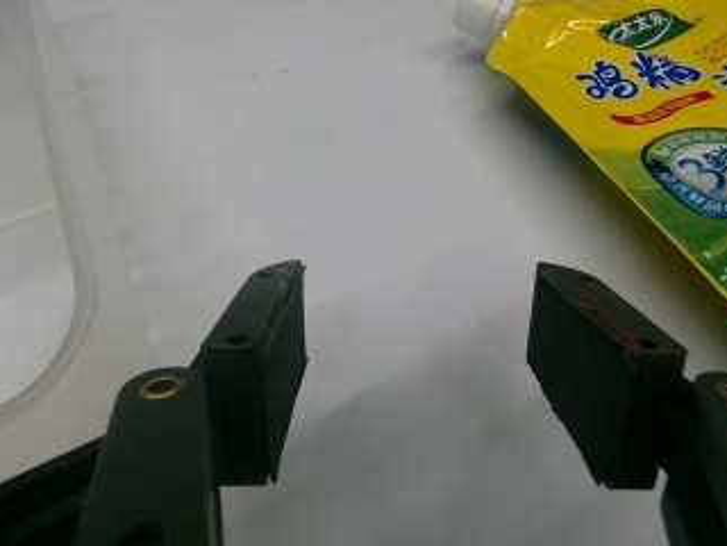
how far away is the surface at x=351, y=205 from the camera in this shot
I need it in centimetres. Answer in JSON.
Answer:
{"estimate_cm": 15.8}
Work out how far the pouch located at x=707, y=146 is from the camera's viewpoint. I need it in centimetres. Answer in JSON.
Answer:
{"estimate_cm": 14.2}
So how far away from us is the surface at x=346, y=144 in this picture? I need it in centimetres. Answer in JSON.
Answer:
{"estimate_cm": 17.7}
